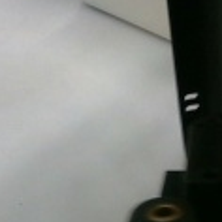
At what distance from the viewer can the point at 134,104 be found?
0.962 ft

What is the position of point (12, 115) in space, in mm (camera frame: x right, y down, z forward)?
(-63, 4, 298)

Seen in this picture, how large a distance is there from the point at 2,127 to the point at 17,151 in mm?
26

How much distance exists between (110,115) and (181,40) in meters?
0.173

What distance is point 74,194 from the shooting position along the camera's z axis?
24.2 cm

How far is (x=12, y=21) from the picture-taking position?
38.8cm

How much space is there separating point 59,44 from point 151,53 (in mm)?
76

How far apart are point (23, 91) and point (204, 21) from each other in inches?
8.79

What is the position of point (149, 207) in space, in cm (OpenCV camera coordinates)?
(0.7, 1.8, 7.7)

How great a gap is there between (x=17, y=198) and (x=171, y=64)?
151 mm

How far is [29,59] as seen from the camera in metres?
0.344

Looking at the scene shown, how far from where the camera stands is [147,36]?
352 millimetres

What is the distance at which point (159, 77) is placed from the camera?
311mm

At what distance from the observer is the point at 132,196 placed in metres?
0.235

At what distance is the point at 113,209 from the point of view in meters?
0.231

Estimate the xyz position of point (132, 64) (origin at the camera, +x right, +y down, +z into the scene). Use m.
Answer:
(0.018, -0.036, 0.326)

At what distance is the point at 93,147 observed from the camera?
0.267 meters

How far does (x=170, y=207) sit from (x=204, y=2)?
0.185 feet
